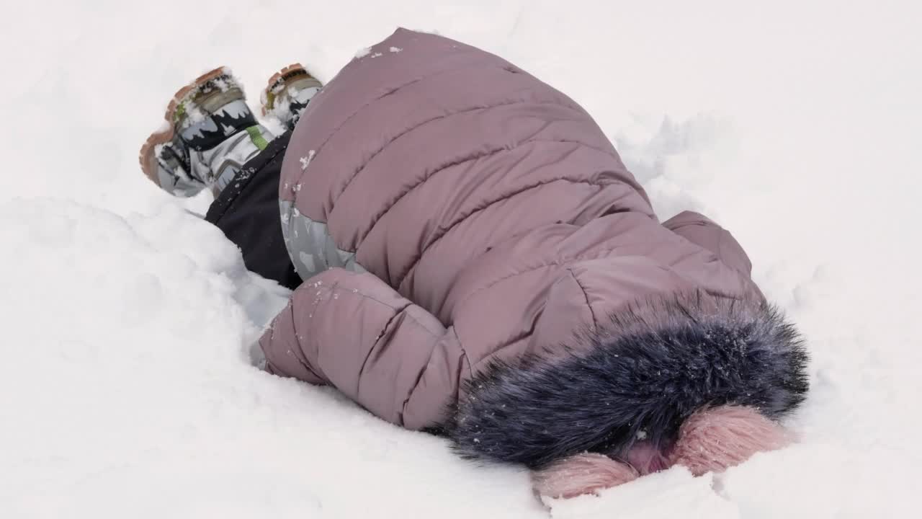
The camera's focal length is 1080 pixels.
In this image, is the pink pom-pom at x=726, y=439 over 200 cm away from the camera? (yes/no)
no
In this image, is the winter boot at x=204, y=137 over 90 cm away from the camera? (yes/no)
yes
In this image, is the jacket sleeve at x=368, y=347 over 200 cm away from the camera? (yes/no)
no
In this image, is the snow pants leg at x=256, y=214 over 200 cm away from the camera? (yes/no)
no
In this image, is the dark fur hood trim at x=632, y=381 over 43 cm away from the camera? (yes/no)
yes
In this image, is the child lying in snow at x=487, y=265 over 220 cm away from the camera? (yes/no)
no
